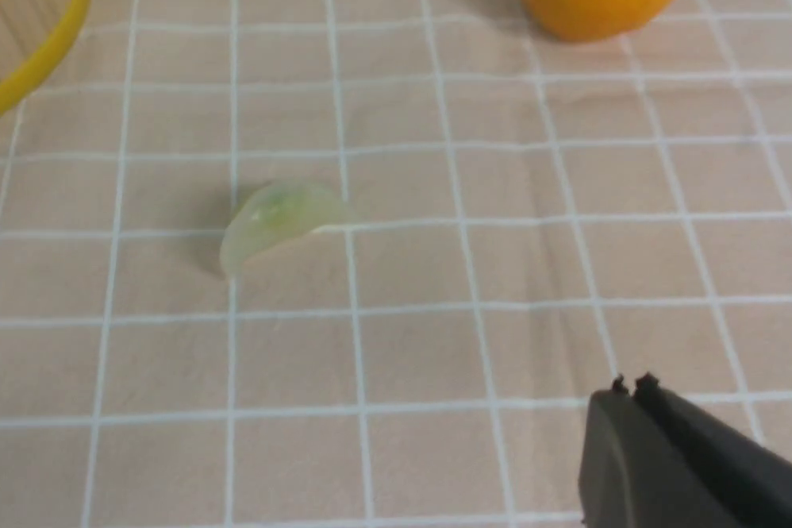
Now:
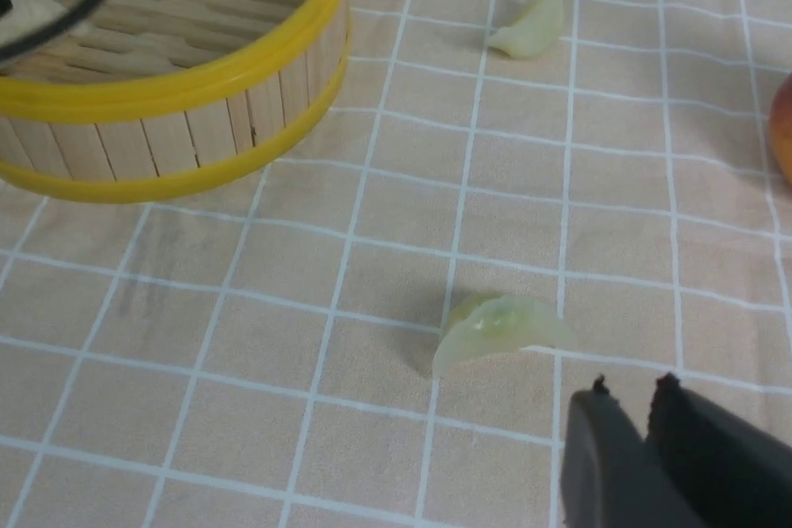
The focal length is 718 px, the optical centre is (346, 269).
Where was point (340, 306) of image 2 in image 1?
[122, 226]
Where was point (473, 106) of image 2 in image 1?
[233, 4]
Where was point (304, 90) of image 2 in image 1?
[40, 11]
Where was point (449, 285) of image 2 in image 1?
[233, 185]
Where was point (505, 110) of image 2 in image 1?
[266, 3]
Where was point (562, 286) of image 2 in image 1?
[343, 164]
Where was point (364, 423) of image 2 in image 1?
[164, 334]
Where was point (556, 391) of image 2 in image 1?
[350, 265]
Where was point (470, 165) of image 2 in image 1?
[238, 63]
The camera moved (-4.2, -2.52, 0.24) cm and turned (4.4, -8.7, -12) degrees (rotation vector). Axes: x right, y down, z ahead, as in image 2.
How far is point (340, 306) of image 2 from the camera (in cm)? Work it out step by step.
Same point in image 1: (122, 226)
Lens distortion: small
Without the rotation = (122, 226) rotated by (-4.4, 8.7, 12) degrees = (244, 249)
Shift in x = 244 − 340 = -96 px
Pixels from centre = 244 − 346 = -102 px
Depth = (focal length × move right − pixels from centre × move ahead) / shift = (718 × (-4.2) − (-102) × 0.24) / (-96) = (-3015.6 − (-24.48)) / (-96) = -2991.12 / (-96) = 31.2 cm
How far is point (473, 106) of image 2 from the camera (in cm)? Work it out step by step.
Same point in image 1: (233, 4)
Lens distortion: small
Without the rotation = (233, 4) rotated by (-4.4, 8.7, 12) degrees = (394, 60)
Shift in x = 394 − 473 = -79 px
Pixels from centre = 394 − 346 = 48 px
Depth = (focal length × move right − pixels from centre × move ahead) / shift = (718 × (-4.2) − 48 × 0.24) / (-79) = (-3015.6 − 11.52) / (-79) = -3027.12 / (-79) = 38.3 cm
